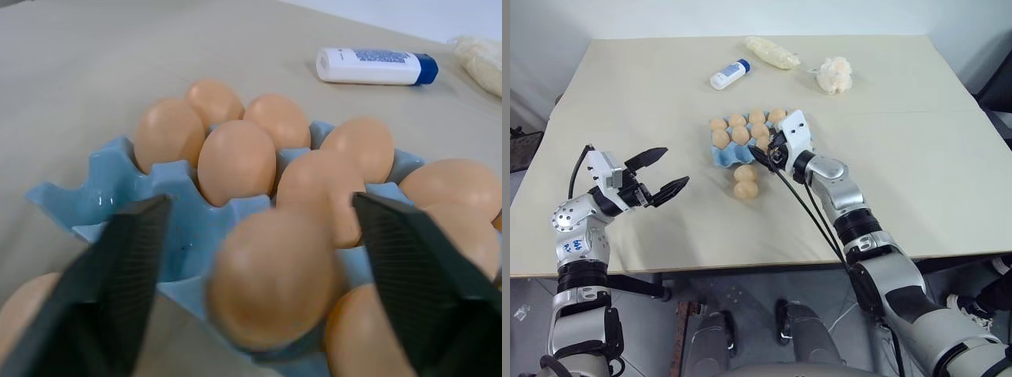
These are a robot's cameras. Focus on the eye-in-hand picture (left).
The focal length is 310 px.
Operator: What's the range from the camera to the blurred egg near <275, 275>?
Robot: 4.0 inches
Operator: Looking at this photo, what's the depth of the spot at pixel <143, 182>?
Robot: 7.1 inches
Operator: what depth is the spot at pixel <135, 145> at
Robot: 7.5 inches
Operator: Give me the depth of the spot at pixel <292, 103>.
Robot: 8.9 inches
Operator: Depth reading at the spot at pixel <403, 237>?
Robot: 2.9 inches
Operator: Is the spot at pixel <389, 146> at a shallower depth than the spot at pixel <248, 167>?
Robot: Nope
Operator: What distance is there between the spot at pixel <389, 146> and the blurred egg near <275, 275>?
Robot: 5.7 inches
